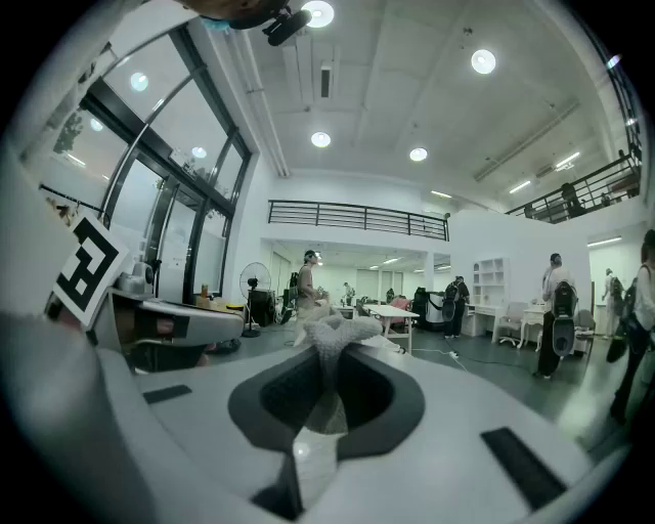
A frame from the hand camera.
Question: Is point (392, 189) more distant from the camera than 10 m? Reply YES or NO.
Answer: NO

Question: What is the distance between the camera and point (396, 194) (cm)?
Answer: Point (396, 194) sits about 449.4 cm away.

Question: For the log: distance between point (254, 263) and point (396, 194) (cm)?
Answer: ~455.7 cm

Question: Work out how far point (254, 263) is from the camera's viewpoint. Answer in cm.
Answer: The camera is 288.2 cm from point (254, 263).

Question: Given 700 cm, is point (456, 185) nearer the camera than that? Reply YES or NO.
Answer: YES

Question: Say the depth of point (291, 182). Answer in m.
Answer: Close to 4.547 m.

